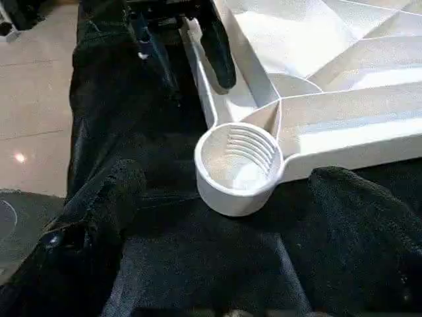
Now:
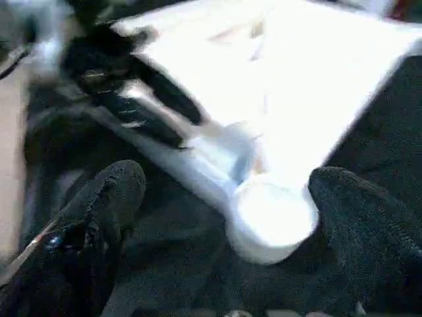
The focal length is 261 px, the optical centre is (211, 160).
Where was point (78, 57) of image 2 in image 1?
out of view
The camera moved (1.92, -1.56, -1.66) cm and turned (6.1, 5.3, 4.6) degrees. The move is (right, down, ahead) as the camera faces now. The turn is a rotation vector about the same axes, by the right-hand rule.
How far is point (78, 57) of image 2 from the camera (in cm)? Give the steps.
In image 1: out of view, so can't triangulate
Depth ≈ 17.6 cm
